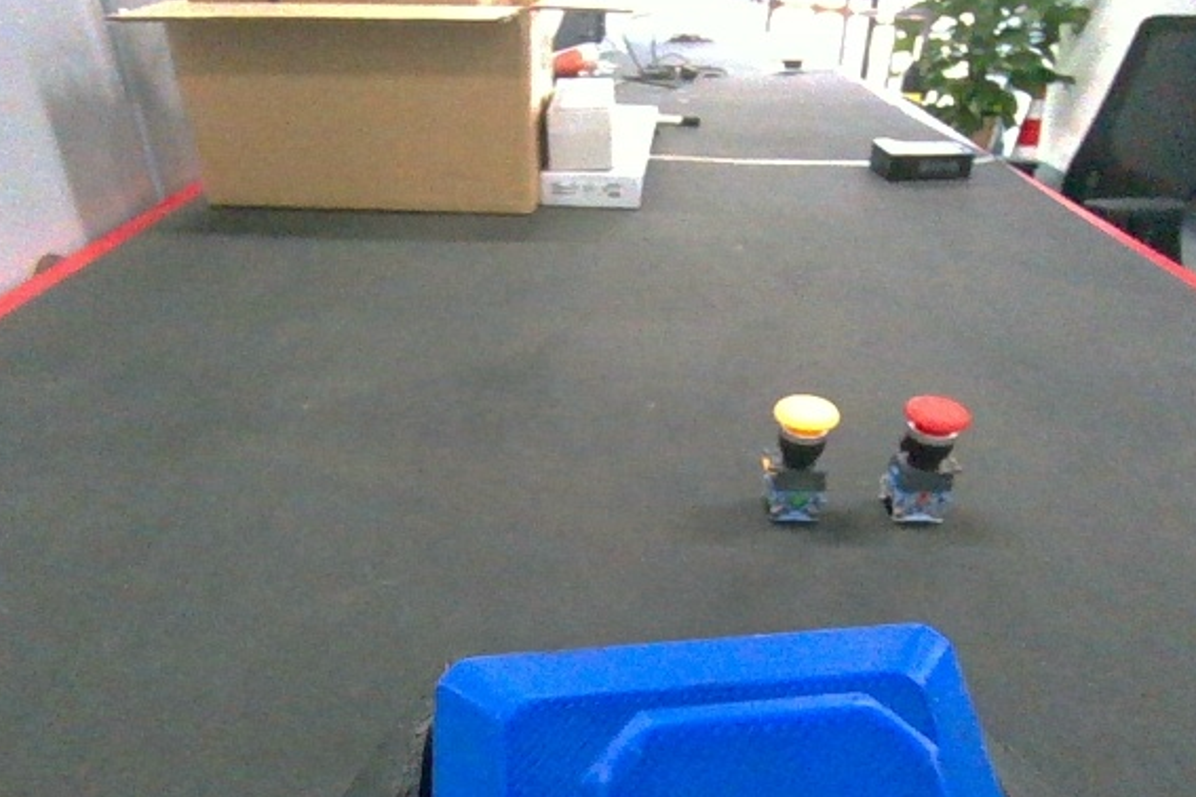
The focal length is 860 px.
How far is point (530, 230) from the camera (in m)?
1.114
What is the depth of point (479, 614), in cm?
49.4
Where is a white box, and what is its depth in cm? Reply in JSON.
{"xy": [585, 100], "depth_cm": 119.9}
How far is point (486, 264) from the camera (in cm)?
100.3
